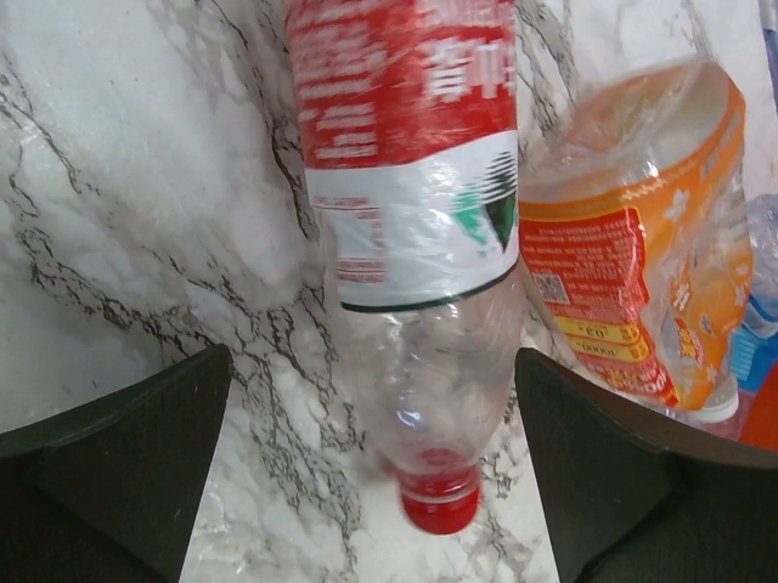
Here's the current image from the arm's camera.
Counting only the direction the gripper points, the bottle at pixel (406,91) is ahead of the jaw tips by three centimetres.
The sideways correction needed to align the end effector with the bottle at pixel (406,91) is one centimetre right.
